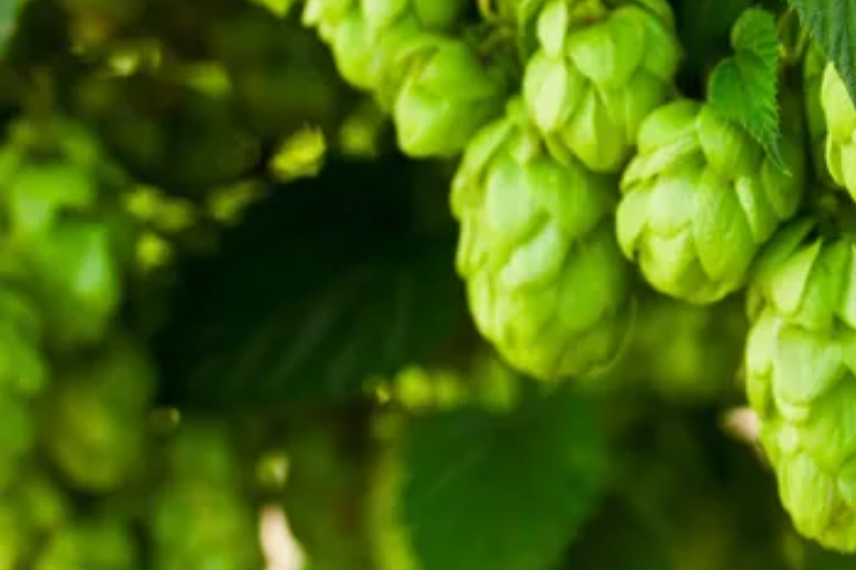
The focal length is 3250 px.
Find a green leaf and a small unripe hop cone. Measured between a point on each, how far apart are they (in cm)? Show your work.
Green leaf: at (314, 294), depth ≈ 55.3 cm
Small unripe hop cone: at (539, 253), depth ≈ 43.3 cm
Gap in the image plane ≈ 4.6 cm
Depth gap = 55.3 - 43.3 = 12.0 cm
Distance = √(gap in the image plane² + depth gap²) = √(4.6² + 12.0²) = 12.9 cm
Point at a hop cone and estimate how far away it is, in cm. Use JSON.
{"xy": [852, 380], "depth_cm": 41.9}
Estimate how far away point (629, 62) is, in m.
0.424
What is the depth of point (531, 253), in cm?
43.3
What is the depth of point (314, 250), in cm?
56.2
